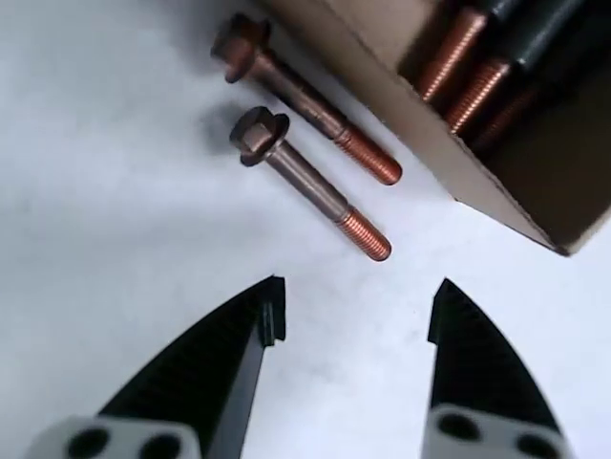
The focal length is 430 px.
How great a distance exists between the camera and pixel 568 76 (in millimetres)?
149

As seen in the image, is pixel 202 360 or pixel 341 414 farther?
pixel 341 414

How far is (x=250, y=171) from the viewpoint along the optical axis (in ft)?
0.499

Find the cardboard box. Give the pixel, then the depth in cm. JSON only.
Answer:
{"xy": [410, 120], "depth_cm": 12.6}

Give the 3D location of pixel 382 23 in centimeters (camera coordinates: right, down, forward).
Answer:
(2.8, -6.6, 14.3)

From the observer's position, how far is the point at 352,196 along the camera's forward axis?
0.165 meters

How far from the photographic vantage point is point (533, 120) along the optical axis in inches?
6.18

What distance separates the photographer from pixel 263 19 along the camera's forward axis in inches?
5.39

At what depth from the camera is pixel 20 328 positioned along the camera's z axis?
0.496ft

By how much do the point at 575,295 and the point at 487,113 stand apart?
0.107 m

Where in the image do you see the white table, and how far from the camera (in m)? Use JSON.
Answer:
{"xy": [95, 240], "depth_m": 0.146}

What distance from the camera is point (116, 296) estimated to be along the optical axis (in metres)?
0.156

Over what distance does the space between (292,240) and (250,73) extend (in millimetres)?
63

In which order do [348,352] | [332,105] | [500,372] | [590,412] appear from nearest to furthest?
[500,372], [332,105], [348,352], [590,412]

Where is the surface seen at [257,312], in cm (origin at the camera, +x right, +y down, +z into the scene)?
(-1.1, 2.3, 11.4)

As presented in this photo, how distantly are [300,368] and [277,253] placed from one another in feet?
0.176

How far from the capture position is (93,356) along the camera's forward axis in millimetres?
161

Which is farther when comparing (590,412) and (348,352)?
(590,412)

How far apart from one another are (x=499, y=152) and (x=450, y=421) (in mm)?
118
